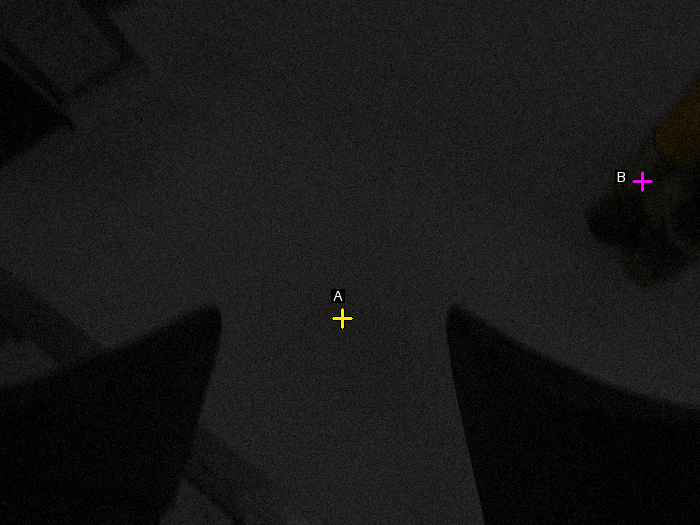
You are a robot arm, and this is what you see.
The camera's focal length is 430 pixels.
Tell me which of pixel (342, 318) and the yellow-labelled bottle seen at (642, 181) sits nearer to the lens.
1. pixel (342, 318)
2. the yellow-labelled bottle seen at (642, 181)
2.
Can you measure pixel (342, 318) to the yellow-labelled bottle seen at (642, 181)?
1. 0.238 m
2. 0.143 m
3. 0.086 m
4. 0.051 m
1.
